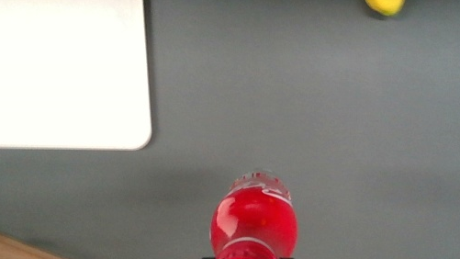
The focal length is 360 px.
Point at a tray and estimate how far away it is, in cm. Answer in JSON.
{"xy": [54, 58], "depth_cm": 54.2}
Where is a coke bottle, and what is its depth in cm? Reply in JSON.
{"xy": [250, 253], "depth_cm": 13.7}
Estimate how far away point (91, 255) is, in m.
0.618
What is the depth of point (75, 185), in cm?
58.8
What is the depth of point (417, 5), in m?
0.526
